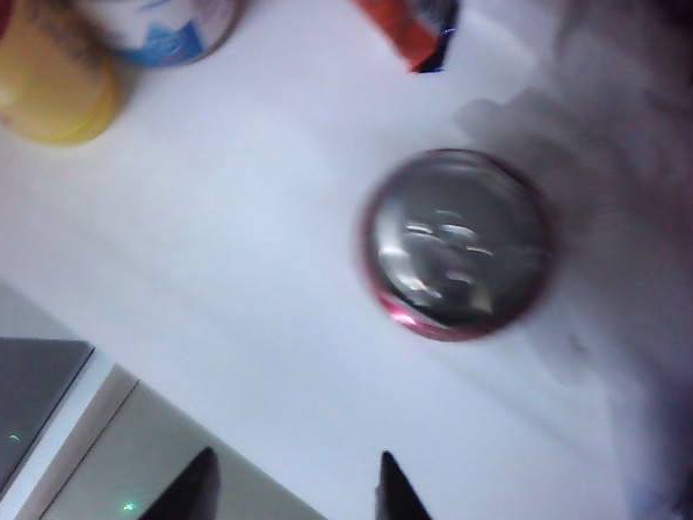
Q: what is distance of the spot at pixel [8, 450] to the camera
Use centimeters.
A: Approximately 67.5 centimeters.
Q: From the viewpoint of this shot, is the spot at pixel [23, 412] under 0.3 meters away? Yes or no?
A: no
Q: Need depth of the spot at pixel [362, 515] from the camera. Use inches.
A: Maybe 10.3 inches.
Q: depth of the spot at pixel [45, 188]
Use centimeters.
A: That's 27.9 centimeters.
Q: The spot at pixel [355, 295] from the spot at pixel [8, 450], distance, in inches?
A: Just about 24.9 inches.
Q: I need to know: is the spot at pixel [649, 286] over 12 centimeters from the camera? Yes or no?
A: yes
